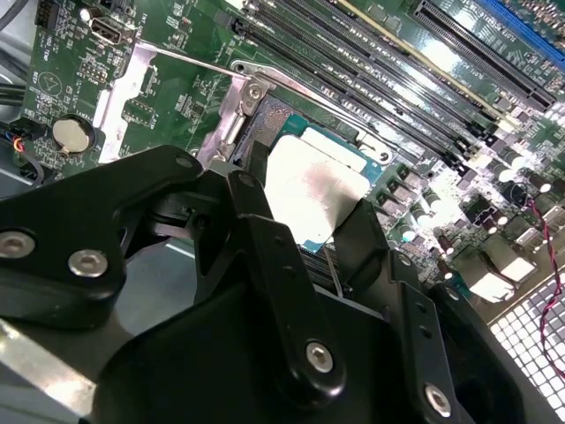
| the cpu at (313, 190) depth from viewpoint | 14.6 cm |
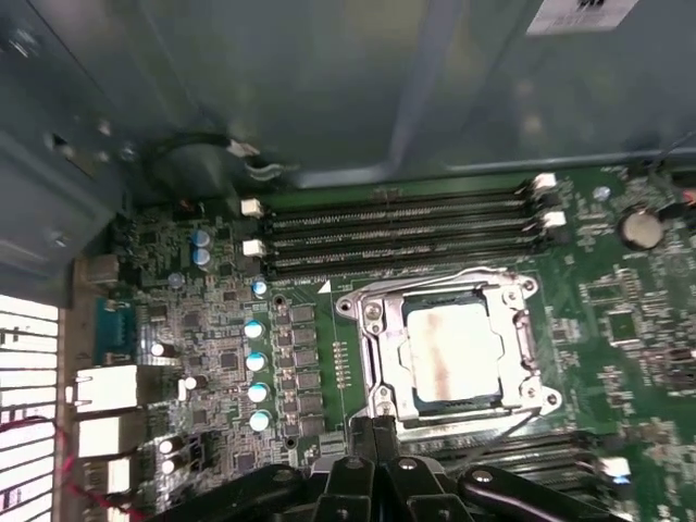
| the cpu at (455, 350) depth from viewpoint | 20.5 cm |
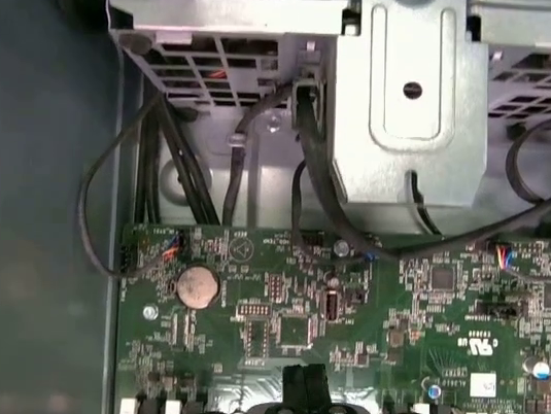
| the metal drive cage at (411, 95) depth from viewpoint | 12.9 cm |
